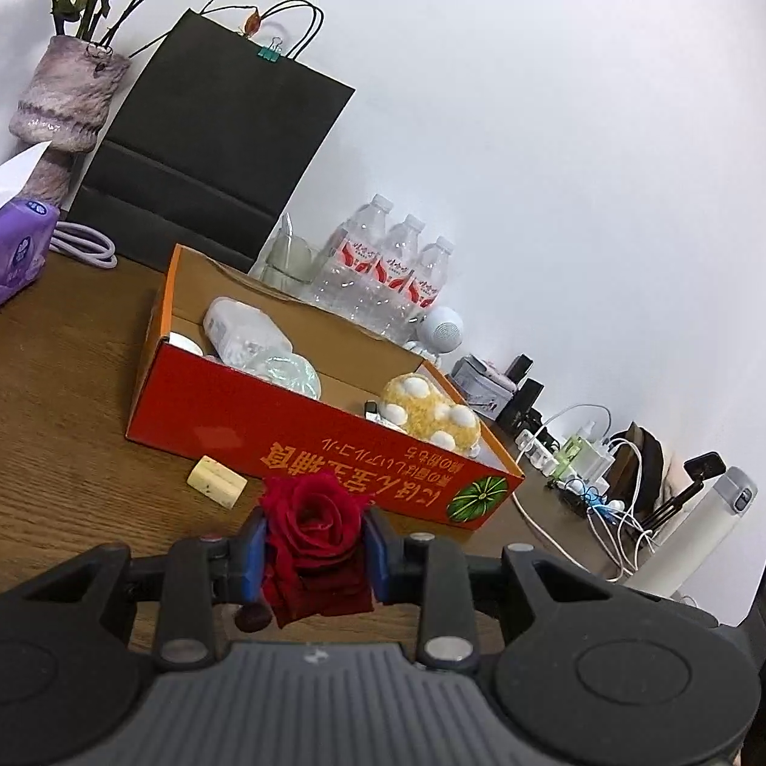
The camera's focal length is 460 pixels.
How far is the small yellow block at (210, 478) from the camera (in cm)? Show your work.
True size ≈ 3.1 cm
Endpoints: (193, 468), (239, 496)
Size in pixels = √((239 - 193)² + (496 - 468)²) = 54 px
Distance = focal length · true size / size in pixels = 460 · 3.1 / 54 = 26.4 cm
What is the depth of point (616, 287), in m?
0.78
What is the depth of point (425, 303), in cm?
69.1
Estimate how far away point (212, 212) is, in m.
0.51
